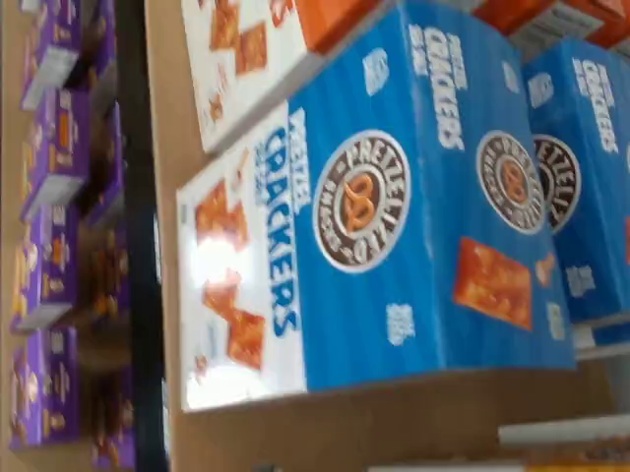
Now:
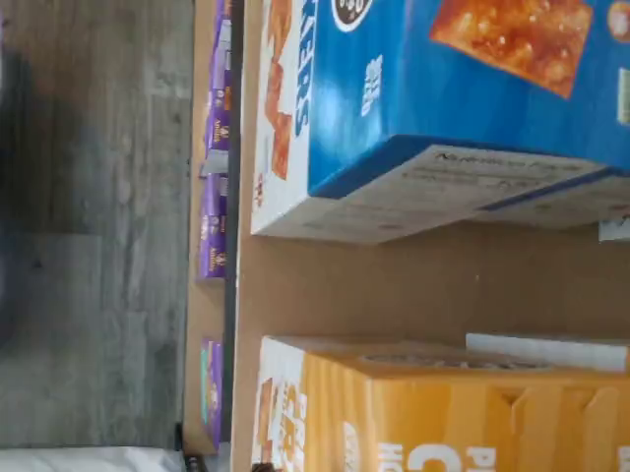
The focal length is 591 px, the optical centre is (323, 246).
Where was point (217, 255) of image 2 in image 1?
[50, 417]
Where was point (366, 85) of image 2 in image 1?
[391, 321]
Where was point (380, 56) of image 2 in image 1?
[407, 305]
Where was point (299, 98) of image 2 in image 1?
[277, 306]
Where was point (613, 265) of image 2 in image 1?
[463, 391]
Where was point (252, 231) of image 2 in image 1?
[186, 408]
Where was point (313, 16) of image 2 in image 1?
[289, 245]
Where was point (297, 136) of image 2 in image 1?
[279, 336]
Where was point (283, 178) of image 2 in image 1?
[256, 368]
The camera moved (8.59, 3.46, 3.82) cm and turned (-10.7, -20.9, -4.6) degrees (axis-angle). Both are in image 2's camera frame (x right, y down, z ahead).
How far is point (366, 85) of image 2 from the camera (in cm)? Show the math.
Same point in image 1: (391, 321)
Lens distortion: small
Corrected for the turn = (391, 321) rotated by (10.7, 20.9, 4.6) degrees = (626, 226)
Shift in x = 626 - 366 = 260 px
Pixels from centre = 626 - 323 = 303 px
Depth = (focal length * move right - pixels from centre * move ahead) / shift = (591 * 8.59 - 303 * 3.82) / 260 = (5076.69 - 1157.46) / 260 = 3919.23 / 260 = 15.1 cm
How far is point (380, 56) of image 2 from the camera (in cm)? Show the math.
Same point in image 1: (407, 305)
Lens distortion: small
Corrected for the turn = (407, 305) rotated by (10.7, 20.9, 4.6) degrees = (649, 211)
Shift in x = 649 - 380 = 269 px
Pixels from centre = 649 - 323 = 326 px
Depth = (focal length * move right - pixels from centre * move ahead) / shift = (591 * 8.59 - 326 * 3.82) / 269 = (5076.69 - 1245.32) / 269 = 3831.37 / 269 = 14.2 cm
